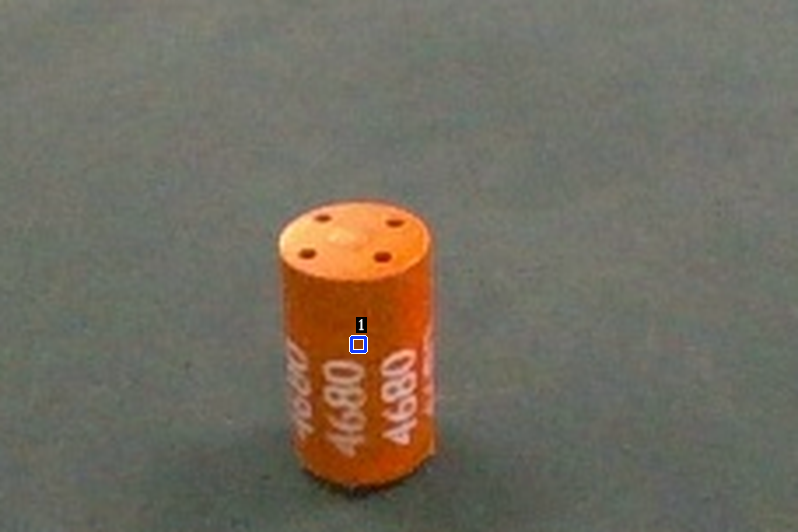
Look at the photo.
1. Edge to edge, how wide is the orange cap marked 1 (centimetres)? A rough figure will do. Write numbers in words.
four centimetres
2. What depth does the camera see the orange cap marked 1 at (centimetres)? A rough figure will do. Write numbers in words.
forty centimetres
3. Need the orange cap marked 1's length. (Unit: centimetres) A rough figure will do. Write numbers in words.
nine centimetres
